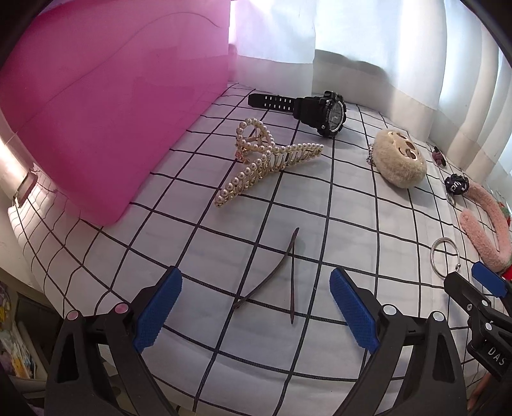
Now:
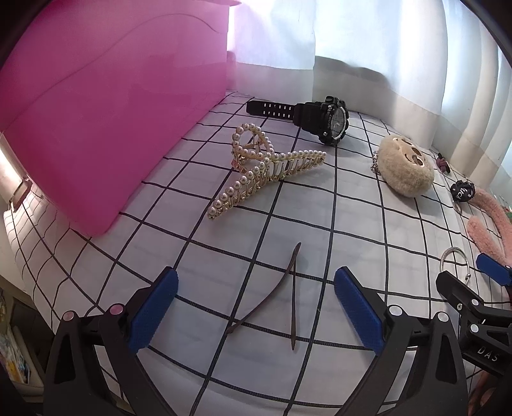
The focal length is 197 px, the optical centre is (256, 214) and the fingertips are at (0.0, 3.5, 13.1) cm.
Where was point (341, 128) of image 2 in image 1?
[339, 121]
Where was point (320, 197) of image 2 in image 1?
[317, 186]
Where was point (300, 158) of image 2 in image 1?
[298, 151]
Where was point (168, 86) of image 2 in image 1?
[173, 81]
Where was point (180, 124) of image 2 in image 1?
[185, 117]
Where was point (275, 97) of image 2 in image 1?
[276, 88]
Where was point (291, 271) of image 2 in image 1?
[290, 253]
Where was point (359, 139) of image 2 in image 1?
[356, 131]
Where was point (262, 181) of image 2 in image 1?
[264, 172]
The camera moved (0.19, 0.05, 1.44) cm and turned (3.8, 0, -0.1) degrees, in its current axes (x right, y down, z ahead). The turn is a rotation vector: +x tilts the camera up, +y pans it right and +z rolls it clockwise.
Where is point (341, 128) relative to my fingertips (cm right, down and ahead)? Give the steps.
Same point in image 1: (339, 121)
Lens distortion: too large to triangulate
Estimated depth ≈ 19.9 cm
Right of the camera ≈ 10.1 cm
Down from the camera ≈ -10.1 cm
From the fingertips = (right, down, depth) - fingertips = (10.1, -10.1, 19.9) - (0.0, 3.5, 13.1) = (10.1, -13.6, 6.8) cm
Between the fingers? no
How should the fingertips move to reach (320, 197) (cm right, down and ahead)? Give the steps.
Same point in image 1: (317, 186)
Lens distortion: small
Without the rotation = (317, 186) rotated by (-3.8, 0, 0.1) degrees = (317, 199)
Parallax in x = 317 - 320 = -3 px, too small to triangulate
Estimated depth ≈ 15.5 cm
Right of the camera ≈ 5.3 cm
Down from the camera ≈ -1.4 cm
From the fingertips = (right, down, depth) - fingertips = (5.3, -1.4, 15.5) - (0.0, 3.5, 13.1) = (5.3, -4.9, 2.4) cm
Between the fingers? no
